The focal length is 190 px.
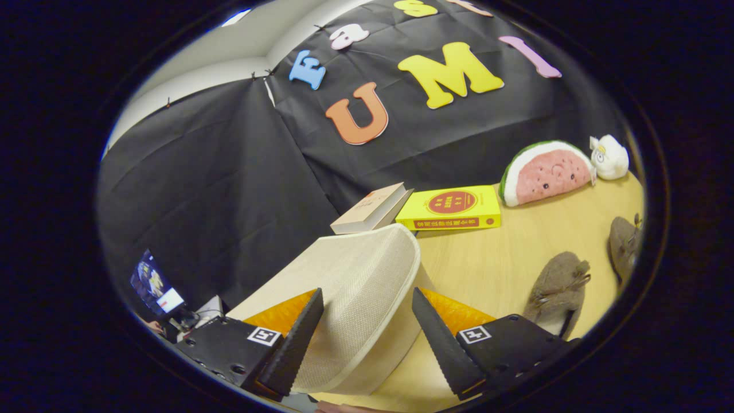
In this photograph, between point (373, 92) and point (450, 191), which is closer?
point (450, 191)

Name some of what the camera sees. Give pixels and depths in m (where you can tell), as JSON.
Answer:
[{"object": "wooden table", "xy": [494, 252], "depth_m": 0.296}, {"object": "small white plush", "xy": [608, 156]}, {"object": "small screen", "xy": [156, 285]}, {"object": "yellow book", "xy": [449, 207], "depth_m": 0.447}, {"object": "beige book", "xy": [373, 207], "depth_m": 0.555}, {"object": "watermelon plush", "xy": [547, 171]}]

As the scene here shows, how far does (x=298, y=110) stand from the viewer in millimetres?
929

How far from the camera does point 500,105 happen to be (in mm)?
456

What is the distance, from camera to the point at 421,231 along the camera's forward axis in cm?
51.2

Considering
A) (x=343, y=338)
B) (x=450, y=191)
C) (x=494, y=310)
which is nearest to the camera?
(x=343, y=338)

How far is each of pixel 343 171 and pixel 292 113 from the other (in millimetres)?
571

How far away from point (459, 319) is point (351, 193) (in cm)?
100.0

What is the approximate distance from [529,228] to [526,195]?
104mm

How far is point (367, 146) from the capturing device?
0.86 meters

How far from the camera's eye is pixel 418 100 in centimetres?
62.9

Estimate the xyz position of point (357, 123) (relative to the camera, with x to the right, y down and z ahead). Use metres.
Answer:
(-0.074, -0.495, 0.827)

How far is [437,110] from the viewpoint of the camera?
614 millimetres

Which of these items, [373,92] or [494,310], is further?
[373,92]

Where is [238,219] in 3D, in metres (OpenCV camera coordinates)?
(-0.720, 0.063, 0.799)

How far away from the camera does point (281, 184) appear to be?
96.3cm

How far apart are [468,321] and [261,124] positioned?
51.56 inches

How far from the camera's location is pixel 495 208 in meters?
0.36
